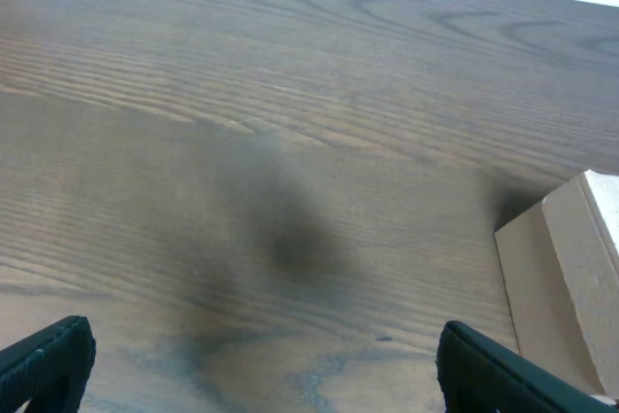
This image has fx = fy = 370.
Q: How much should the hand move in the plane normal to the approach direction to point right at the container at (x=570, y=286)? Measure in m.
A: Right: 0.203 meters; down: 0.082 meters
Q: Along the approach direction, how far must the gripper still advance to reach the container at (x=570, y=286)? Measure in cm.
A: 12.5 centimeters
